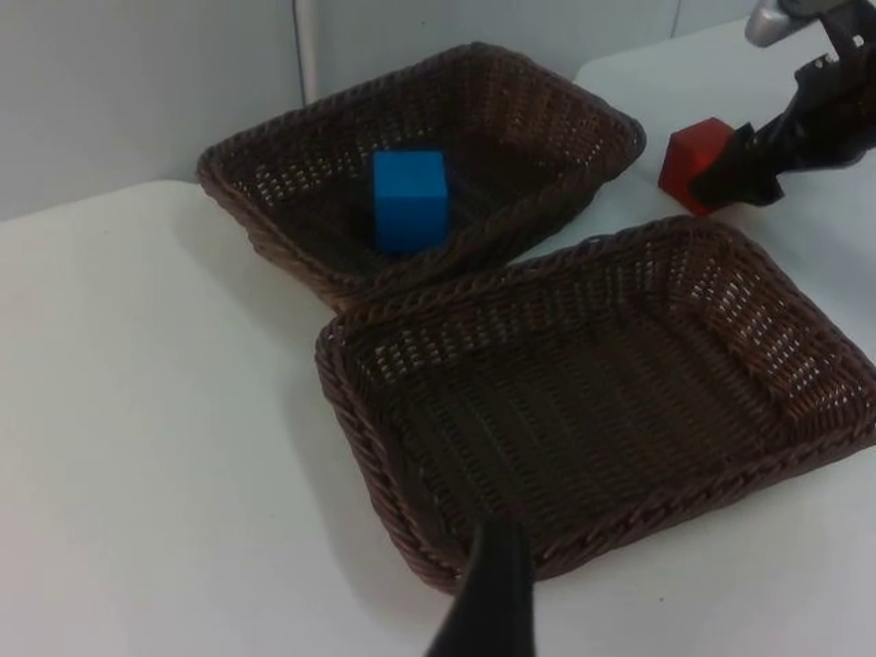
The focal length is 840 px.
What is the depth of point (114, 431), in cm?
50.9
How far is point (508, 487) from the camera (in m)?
0.476
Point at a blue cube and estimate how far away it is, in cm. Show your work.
Location: (412, 208)
Edges: (375, 204), (448, 201)
Span in the image = √((448 − 375)² + (204 − 201)²) = 73 px
Physical span ≈ 4.9 cm
Distance from the camera = focal length × physical span / span in the image = 840 × 4.9 / 73 = 56.4 cm
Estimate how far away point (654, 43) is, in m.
0.854
